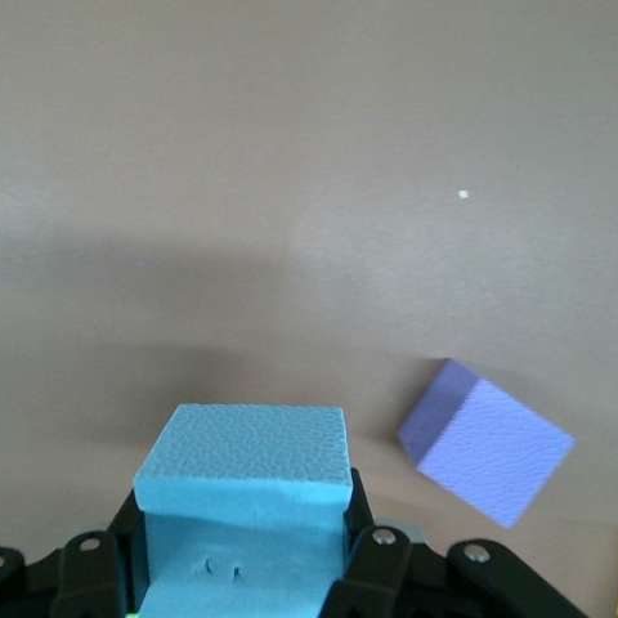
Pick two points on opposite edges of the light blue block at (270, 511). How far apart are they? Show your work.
Actual size ≈ 5.3 cm
Edge pixels: (143, 511), (344, 511)
Apparent size = 344 - 143 = 201 px
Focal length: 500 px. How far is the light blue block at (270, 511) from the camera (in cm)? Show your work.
Distance = focal length * actual size / apparent size = 500 * 5.3 / 201 = 13.2 cm
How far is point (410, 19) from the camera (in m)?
0.300
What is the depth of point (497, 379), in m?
0.317
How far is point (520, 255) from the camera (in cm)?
30.9
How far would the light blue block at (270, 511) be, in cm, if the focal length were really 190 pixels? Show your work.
Distance = focal length * actual size / apparent size = 190 * 5.3 / 201 = 5.0 cm
